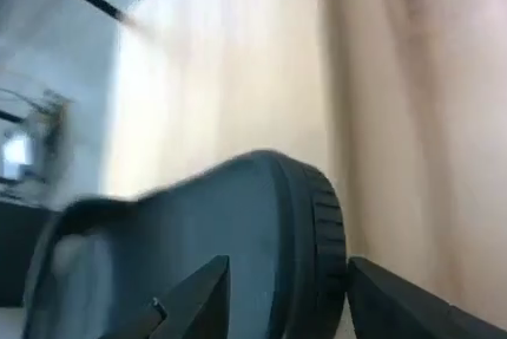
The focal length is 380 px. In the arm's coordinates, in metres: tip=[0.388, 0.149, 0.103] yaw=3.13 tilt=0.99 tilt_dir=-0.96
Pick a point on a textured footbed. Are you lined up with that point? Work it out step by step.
Textured footbed: pixel (255, 212)
Spot straight below the gripper: (297, 274)
Gap right in the picture ≈ -0.015 m
Gap up in the picture ≈ 0.024 m
Picture right, in the arm's axes = (cos(yaw), sin(yaw)) = (cos(3.13), sin(3.13)) = (-1.000, 0.012)
Picture up, in the arm's axes = (-sin(yaw), cos(yaw)) = (-0.012, -1.000)
Move = gap right · picture right + gap up · picture up = -0.015 · (-1.000, 0.012) + 0.024 · (-0.012, -1.000) = (0.015, -0.024) m
Goal = tip + move = (0.388, 0.149) + (0.015, -0.024) = (0.403, 0.125) m
Length of the move = √(0.015² + (-0.024)²) = 0.028 m
Lined up (within 0.02 m)? 0.028 ≥ 0.02, so no
